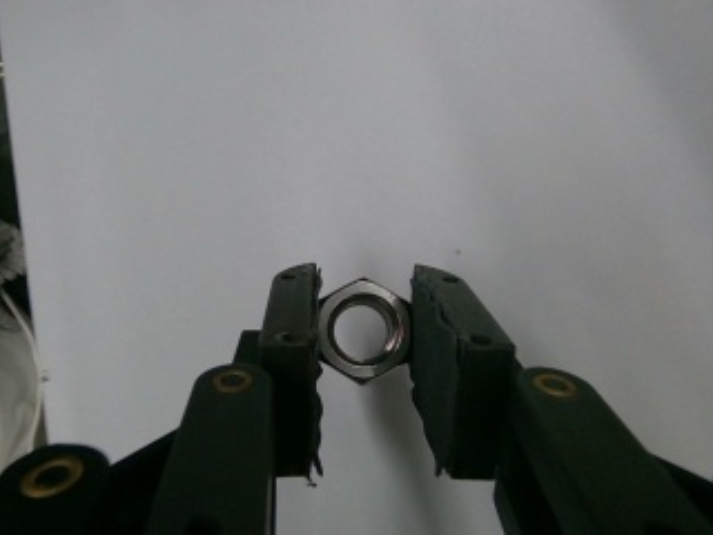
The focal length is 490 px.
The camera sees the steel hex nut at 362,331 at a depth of 13.2 centimeters.
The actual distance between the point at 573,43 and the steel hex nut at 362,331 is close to 11.0 centimeters.
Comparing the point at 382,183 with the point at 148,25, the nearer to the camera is the point at 382,183.
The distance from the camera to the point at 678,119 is 14.3 centimeters.
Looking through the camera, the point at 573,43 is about 15.3 centimeters away.
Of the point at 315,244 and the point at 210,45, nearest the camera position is the point at 315,244.
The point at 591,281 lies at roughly 13.3 centimeters from the camera.
